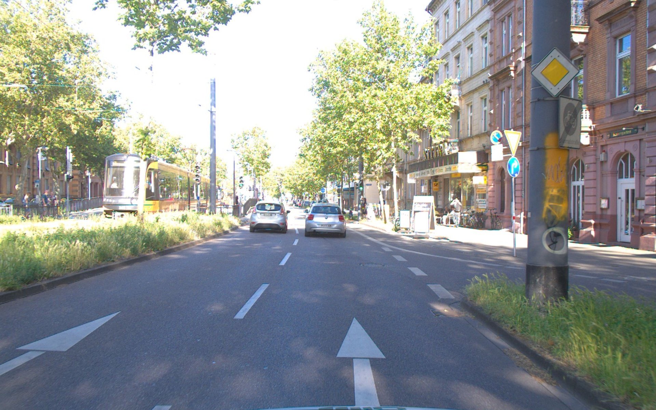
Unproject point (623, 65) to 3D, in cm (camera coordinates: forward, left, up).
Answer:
(2080, -1092, 490)

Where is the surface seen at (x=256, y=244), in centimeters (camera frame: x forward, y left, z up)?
(1904, 267, -141)

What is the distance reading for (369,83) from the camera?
110ft

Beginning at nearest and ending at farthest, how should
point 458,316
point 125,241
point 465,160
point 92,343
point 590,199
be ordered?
point 92,343 < point 458,316 < point 125,241 < point 590,199 < point 465,160

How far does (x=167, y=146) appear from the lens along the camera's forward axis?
69.9 m

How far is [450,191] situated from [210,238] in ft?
76.8

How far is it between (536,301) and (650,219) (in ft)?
46.7

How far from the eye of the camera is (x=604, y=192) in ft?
70.2

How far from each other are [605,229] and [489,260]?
26.9 feet

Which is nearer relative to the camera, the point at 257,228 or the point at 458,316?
the point at 458,316

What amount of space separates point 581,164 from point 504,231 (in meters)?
6.69

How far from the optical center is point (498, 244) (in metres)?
21.7

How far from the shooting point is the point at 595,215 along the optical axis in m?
21.7

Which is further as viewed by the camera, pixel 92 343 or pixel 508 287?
pixel 508 287

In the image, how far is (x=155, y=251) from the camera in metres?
14.0

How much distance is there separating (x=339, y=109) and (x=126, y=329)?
27499mm

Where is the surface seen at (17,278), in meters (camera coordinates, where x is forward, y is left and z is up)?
(8.06, 4.61, -1.07)

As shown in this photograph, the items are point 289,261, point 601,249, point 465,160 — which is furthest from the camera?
point 465,160

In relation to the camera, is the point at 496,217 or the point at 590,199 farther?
the point at 496,217

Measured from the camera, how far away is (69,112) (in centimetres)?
5339

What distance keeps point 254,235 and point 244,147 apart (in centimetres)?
4801

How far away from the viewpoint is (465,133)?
36.3 meters

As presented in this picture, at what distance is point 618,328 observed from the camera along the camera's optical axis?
19.0 feet
